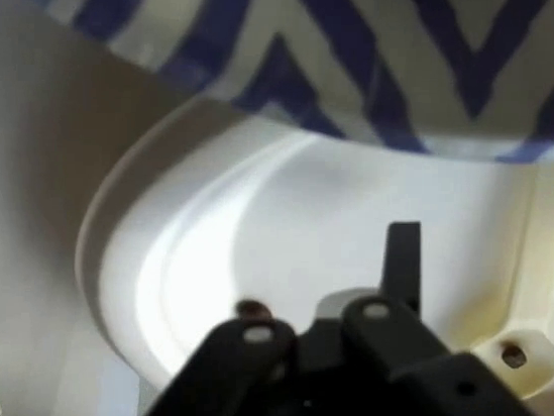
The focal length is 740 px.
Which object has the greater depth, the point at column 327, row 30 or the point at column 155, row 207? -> the point at column 155, row 207
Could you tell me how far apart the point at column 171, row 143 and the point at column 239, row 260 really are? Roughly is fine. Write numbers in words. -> forty-nine millimetres
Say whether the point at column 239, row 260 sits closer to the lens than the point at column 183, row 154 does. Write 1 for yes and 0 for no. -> 0
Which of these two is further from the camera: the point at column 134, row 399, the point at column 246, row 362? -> the point at column 134, row 399
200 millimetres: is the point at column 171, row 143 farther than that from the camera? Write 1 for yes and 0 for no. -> 0
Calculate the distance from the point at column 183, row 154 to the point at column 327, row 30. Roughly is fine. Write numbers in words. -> fifty-seven millimetres
